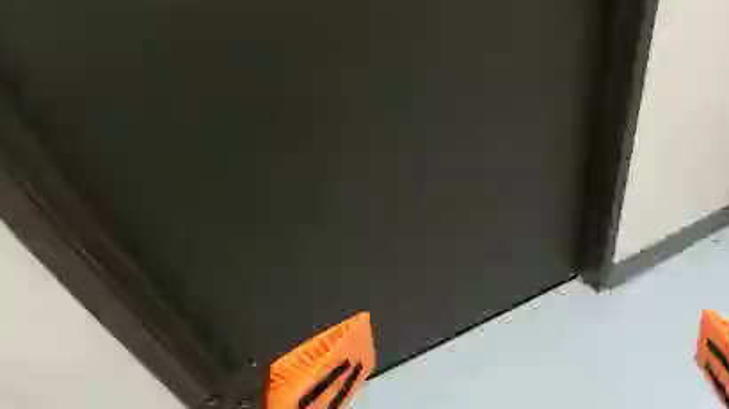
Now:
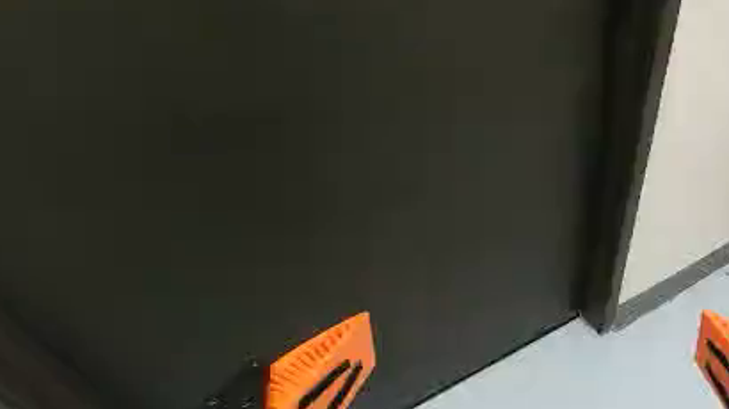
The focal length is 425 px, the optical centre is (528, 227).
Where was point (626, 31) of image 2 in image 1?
[616, 7]
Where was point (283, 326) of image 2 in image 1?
[322, 261]
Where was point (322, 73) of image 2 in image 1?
[365, 35]
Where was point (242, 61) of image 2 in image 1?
[304, 22]
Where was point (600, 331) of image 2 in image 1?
[596, 290]
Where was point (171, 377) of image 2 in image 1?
[228, 301]
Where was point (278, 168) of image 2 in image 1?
[326, 115]
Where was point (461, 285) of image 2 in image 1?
[472, 236]
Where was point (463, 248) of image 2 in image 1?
[474, 200]
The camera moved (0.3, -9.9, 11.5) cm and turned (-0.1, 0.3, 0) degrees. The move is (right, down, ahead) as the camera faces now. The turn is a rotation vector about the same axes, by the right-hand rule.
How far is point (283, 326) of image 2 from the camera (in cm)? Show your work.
Match in image 1: (322, 261)
Lens distortion: small
Without the rotation = (322, 261) rotated by (0.1, -0.3, 0) degrees = (319, 260)
Parallax in y = 260 − 326 = -66 px
Pixels from centre = 260 − 227 = 33 px
Depth = (focal length × move down − pixels from centre × move ahead) ÷ parallax = (425 × (-9.9) − 33 × 11.5) ÷ (-66) = (-4207.5 − 379.5) ÷ (-66) = -4587 ÷ (-66) = 69.5 cm
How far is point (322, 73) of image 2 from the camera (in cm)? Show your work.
Match in image 1: (365, 35)
Lens distortion: small
Without the rotation = (365, 35) rotated by (0.1, -0.3, 0) degrees = (362, 34)
Parallax in x = 362 − 322 = 40 px
Pixels from centre = 362 − 528 = -166 px
Depth = (focal length × move right − pixels from centre × move ahead) ÷ parallax = (425 × 0.3 − (-166) × 11.5) ÷ 40 = (127.5 − (-1909)) ÷ 40 = 2036.5 ÷ 40 = 50.9 cm
